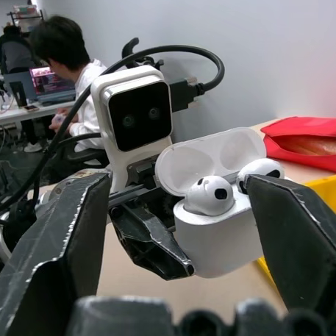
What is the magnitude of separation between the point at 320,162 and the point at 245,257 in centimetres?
54.3

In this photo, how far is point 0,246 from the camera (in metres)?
0.275

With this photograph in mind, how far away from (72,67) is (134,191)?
121.4 centimetres

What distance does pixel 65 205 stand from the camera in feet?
0.227

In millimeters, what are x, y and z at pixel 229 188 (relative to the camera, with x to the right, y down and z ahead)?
(25, 8, 120)

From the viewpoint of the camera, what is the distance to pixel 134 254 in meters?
0.146

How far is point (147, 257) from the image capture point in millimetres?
136

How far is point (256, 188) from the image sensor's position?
98 mm

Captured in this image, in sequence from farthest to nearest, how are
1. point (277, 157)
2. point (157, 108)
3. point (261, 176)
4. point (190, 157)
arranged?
point (277, 157), point (157, 108), point (190, 157), point (261, 176)

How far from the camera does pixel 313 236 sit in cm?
6.6

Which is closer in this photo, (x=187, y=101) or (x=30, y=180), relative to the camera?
(x=187, y=101)

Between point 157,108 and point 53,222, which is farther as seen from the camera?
point 157,108

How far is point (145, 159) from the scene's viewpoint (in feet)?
0.673

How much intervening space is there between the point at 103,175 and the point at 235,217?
0.057 m

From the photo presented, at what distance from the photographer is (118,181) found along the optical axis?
20.3cm

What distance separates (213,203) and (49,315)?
0.072m

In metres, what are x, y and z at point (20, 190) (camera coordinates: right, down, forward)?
(-0.138, 0.021, 0.267)
